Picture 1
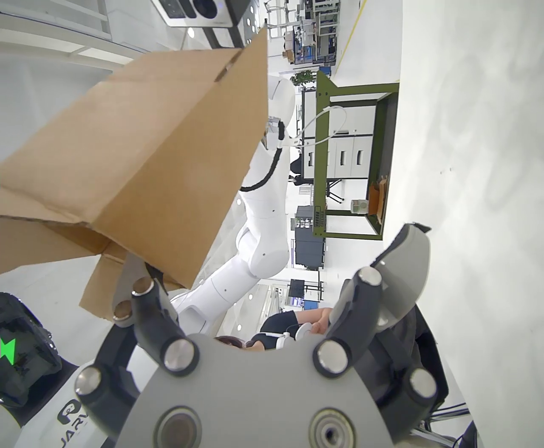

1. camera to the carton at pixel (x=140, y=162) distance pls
~72 mm
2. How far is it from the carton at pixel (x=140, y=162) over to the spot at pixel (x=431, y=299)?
~408 mm
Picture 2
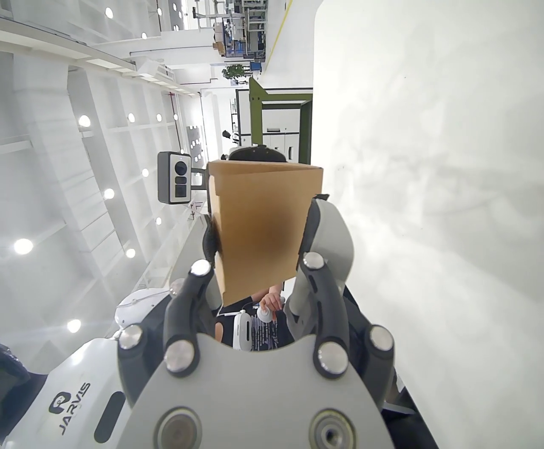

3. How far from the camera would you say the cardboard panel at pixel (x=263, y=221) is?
~126 mm
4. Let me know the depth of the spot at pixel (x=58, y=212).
~2850 mm
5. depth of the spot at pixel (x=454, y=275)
~191 mm
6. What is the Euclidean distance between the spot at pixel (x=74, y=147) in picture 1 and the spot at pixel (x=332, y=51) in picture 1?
~3915 mm
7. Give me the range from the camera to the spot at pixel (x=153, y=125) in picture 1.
~81 mm
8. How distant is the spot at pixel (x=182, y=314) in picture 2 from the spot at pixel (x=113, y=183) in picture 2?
~4591 mm
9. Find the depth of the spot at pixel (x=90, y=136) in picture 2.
~3210 mm
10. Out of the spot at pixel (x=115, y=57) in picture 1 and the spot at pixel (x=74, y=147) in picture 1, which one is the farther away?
the spot at pixel (x=115, y=57) in picture 1
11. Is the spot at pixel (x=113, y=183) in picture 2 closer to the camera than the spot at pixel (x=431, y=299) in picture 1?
no
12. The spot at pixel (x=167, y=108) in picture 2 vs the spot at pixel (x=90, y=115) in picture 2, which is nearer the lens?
the spot at pixel (x=90, y=115) in picture 2
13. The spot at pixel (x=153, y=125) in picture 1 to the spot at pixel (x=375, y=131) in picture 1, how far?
~1058 mm
